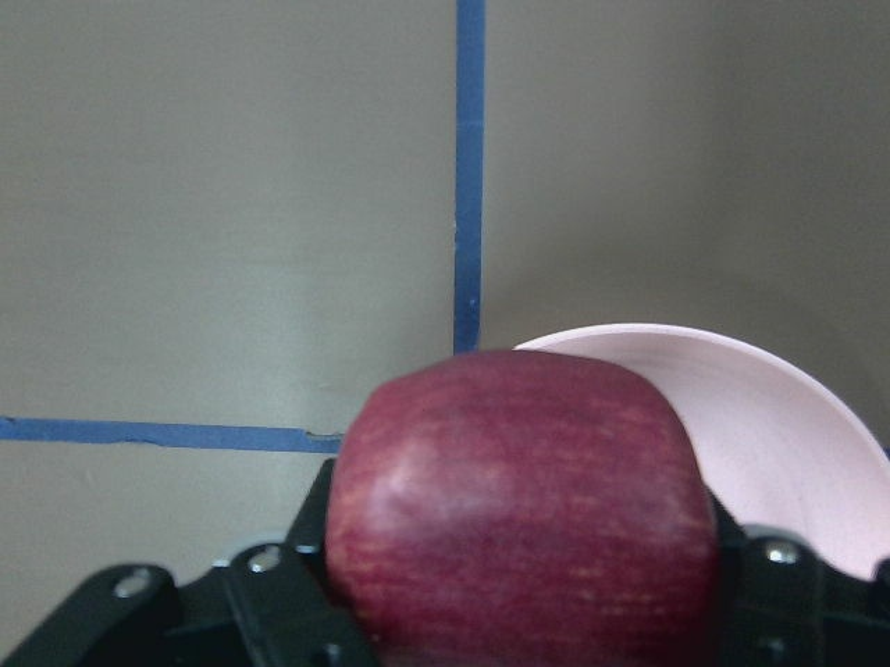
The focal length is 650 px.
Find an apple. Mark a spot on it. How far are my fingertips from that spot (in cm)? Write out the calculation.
Where the fingertips would meet: pixel (503, 489), depth ≈ 15.9 cm
Apple: pixel (520, 517), depth ≈ 10.1 cm
Ahead = object depth − fingertip depth = 10.1 − 15.9 = -5.8 cm
Right of the fingertips ≈ -0.1 cm
Down from the fingertips ≈ -1.0 cm
Straight-line distance = √(ahead² + right² + down²) = √((-5.8)² + (-0.1)² + (-1.0)²) = 5.9 cm
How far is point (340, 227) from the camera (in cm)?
24.1
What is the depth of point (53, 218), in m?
0.251
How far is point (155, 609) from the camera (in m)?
0.099
